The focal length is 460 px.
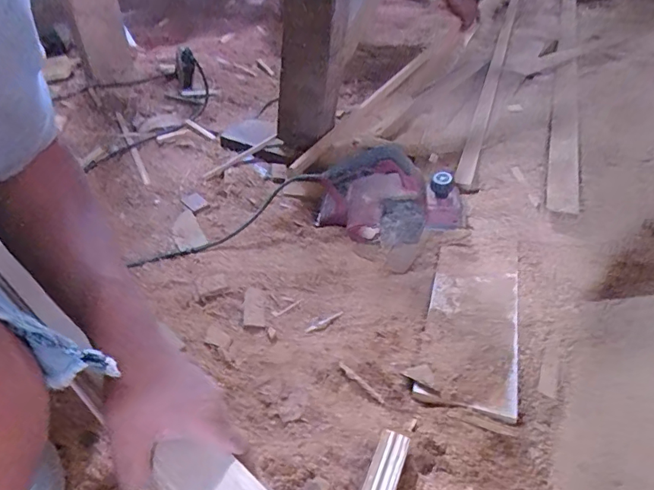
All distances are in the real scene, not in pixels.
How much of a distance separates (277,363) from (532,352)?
0.359 meters

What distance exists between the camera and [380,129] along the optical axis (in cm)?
120.8

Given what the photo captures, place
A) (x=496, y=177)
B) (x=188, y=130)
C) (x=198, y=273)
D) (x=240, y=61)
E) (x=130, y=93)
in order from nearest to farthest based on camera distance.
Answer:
(x=198, y=273)
(x=496, y=177)
(x=188, y=130)
(x=130, y=93)
(x=240, y=61)

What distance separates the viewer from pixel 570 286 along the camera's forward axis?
0.770 m

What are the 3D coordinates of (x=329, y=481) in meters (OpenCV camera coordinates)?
(0.003, 0.250, 0.488)

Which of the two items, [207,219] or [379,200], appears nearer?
[379,200]

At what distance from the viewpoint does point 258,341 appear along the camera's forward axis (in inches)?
25.88

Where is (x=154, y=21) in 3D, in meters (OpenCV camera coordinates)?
(-0.691, -0.899, 1.855)

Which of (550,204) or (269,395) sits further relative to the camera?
(550,204)

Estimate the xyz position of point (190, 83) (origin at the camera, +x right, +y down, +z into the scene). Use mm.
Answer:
(-397, -471, 1351)

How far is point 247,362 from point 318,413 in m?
0.122

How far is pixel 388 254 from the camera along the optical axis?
813 mm

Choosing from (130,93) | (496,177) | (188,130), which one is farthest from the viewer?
(130,93)

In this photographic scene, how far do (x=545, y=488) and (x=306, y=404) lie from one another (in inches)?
11.29

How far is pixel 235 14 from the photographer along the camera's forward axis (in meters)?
2.188

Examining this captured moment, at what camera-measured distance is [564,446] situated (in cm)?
54.5

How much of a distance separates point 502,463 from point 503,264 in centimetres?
35.7

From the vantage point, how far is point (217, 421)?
380 millimetres

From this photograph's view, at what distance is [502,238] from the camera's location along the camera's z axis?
84.5 centimetres

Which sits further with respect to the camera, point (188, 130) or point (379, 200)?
point (188, 130)

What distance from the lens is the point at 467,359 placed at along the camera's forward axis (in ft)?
2.064

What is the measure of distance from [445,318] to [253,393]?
0.980 ft

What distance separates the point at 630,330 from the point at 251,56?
146.6 cm
